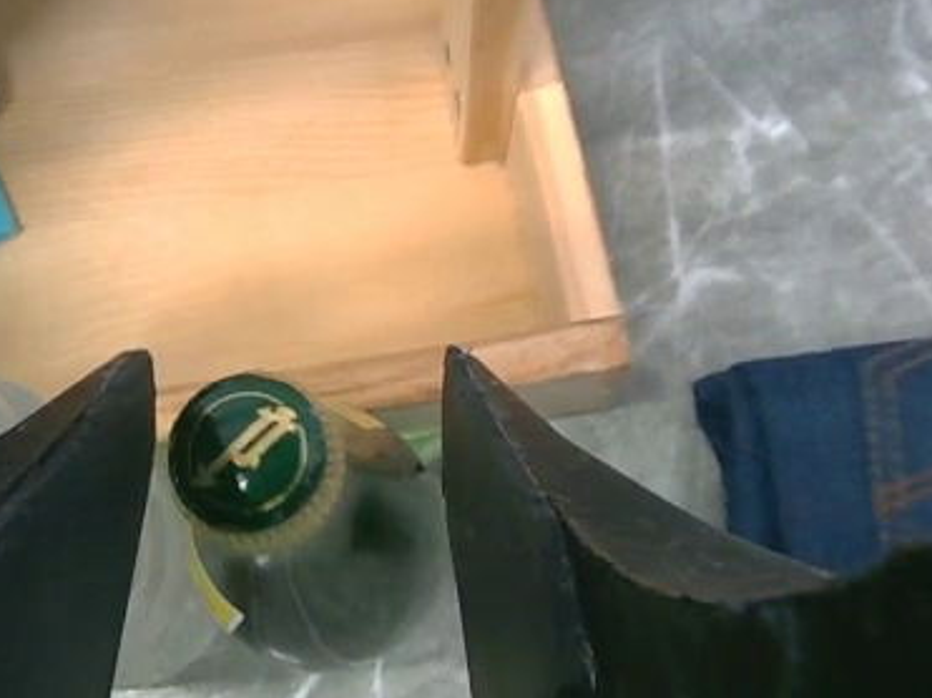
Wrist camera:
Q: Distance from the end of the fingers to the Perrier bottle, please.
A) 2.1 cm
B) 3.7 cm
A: A
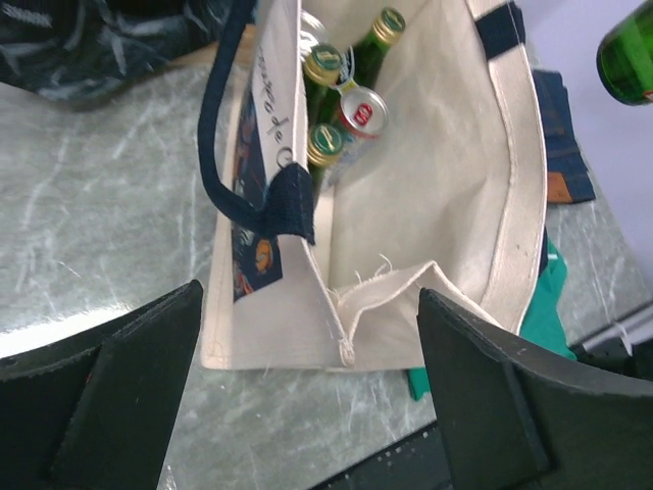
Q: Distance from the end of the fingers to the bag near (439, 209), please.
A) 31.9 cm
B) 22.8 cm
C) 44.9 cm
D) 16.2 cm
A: B
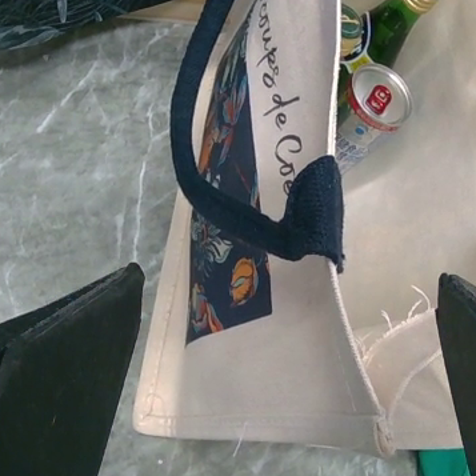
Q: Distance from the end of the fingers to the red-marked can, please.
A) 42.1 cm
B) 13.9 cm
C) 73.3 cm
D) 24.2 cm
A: D
